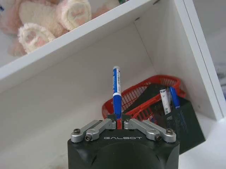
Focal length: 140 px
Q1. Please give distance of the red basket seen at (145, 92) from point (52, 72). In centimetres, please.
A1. 34.1 cm.

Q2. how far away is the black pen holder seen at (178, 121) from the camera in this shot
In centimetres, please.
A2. 29.6 cm.

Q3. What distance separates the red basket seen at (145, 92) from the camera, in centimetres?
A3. 51.0 cm.

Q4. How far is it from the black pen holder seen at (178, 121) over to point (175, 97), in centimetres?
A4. 5.7 cm.

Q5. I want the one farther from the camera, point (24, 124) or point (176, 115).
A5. Point (24, 124).

